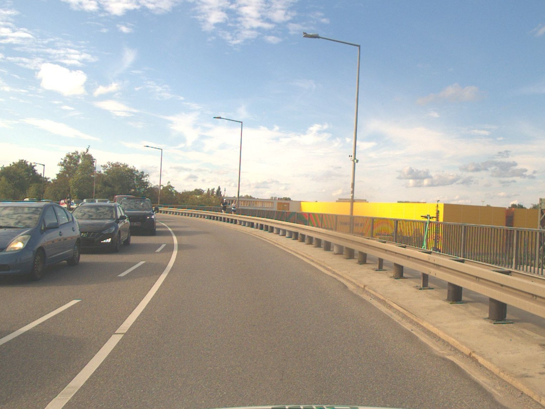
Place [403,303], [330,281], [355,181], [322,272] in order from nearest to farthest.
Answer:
[403,303], [330,281], [322,272], [355,181]

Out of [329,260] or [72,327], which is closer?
[72,327]

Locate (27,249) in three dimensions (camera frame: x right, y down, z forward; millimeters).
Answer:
(-4608, 809, 10454)

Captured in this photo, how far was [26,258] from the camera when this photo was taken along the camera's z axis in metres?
10.4

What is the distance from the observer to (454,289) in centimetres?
795

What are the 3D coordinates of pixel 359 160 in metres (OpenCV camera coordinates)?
(3.98, -1.91, 24.88)

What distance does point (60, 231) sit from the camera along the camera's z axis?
1226 cm

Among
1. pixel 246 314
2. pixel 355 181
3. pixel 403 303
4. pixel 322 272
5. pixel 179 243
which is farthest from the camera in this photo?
pixel 355 181

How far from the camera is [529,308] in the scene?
215 inches

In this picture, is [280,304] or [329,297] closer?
[280,304]

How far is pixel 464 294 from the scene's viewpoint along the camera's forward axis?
27.3 ft

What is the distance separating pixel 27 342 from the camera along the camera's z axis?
606cm

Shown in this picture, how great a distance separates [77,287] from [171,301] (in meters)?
2.46

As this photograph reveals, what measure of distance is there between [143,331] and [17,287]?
4612 millimetres

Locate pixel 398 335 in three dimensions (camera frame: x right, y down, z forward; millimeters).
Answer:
(1473, 1469, 6432)

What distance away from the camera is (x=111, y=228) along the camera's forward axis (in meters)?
16.9

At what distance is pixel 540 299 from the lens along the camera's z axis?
539cm

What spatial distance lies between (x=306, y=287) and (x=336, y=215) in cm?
1662

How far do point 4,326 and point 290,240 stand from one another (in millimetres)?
15539

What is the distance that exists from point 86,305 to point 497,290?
5.65 meters

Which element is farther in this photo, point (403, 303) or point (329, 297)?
point (329, 297)

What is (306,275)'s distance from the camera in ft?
38.9

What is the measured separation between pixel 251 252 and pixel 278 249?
151cm
